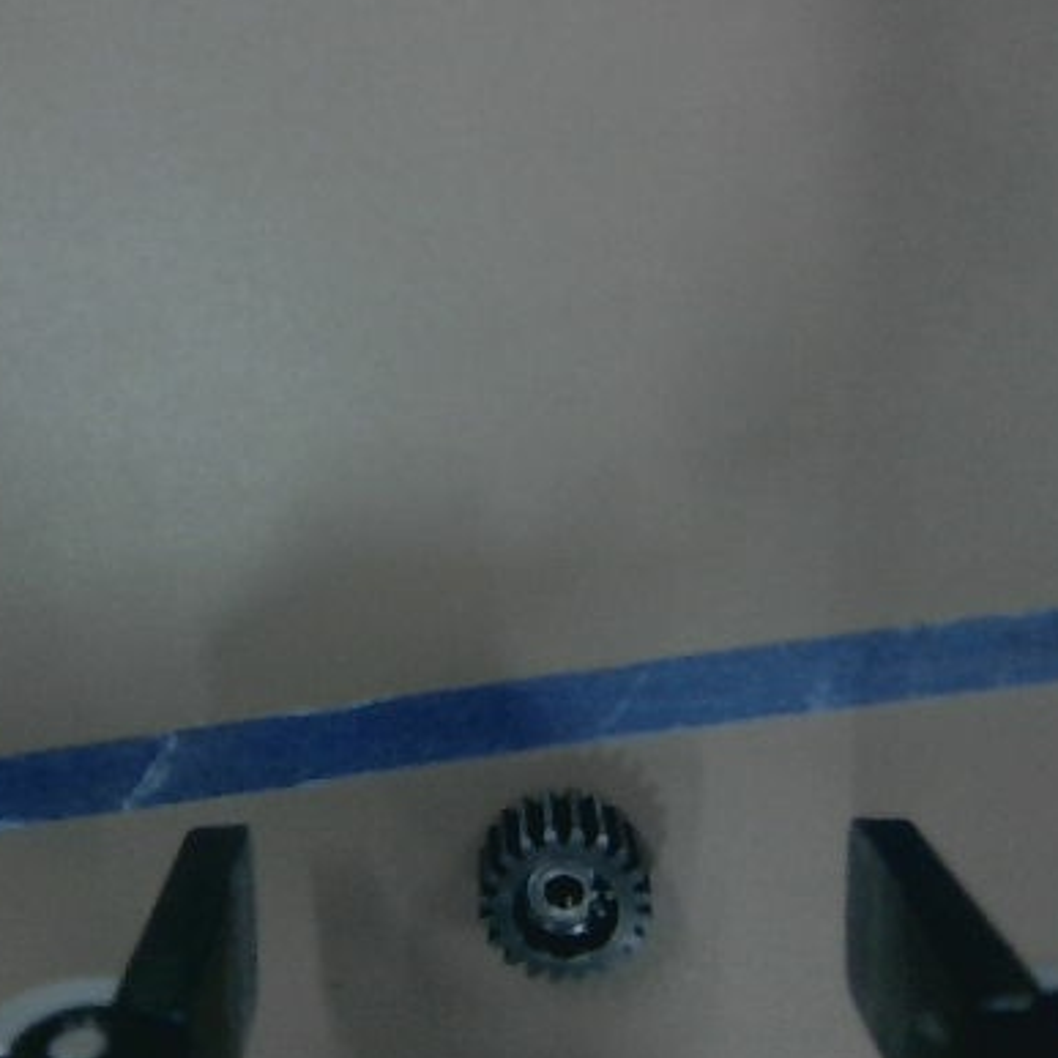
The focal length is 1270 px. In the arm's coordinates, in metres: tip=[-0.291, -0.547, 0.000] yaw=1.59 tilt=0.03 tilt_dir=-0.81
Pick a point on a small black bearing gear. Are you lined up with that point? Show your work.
Small black bearing gear: pixel (564, 906)
Going straight down, the gripper lands at: (544, 863)
Offset right in the image ≈ 0.003 m
Offset up in the image ≈ -0.006 m
Image right, in the arm's axes = (cos(yaw), sin(yaw)) = (cos(1.59), sin(1.59)) = (-0.019, 1.000)
Image up, in the arm's axes = (-sin(yaw), cos(yaw)) = (-1.000, -0.019)
Move = offset right × image right + offset up × image up = 0.003 × (-0.019, 1.000) + (-0.006) × (-1.000, -0.019) = (0.006, 0.003) m
New position = tip + move = (-0.291, -0.547) + (0.006, 0.003) = (-0.285, -0.544) m
Distance to move = √(0.006² + 0.003²) = 0.007 m
Lined up (within 0.02 m)? 0.007 < 0.02, so yes
